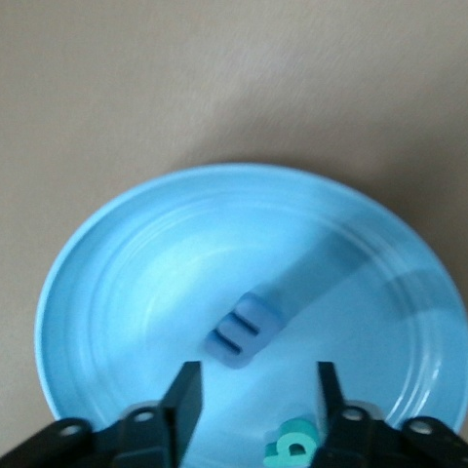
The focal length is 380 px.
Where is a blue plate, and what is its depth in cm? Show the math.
Location: (113, 263)
Edges: (36, 315), (466, 315)
Span in pixels = 466 - 36 = 430 px
Actual span ~ 18.7 cm
Depth = focal length * actual span / span in pixels = 380 * 18.7 / 430 = 16.5 cm
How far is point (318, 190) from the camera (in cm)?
14.9
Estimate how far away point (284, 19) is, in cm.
15.2
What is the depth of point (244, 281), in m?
0.177
